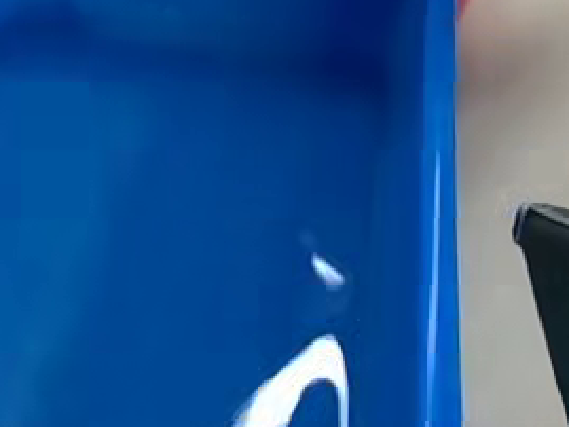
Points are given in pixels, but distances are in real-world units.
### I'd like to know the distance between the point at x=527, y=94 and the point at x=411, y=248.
~18.0 cm

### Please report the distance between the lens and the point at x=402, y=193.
About 25.3 cm.

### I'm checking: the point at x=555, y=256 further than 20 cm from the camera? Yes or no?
no

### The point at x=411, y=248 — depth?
Roughly 22.9 cm.

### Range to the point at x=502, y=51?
It's about 40.1 cm away.

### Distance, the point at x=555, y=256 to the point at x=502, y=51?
My estimate is 32.5 cm.

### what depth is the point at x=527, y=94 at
The depth is 38.0 cm.

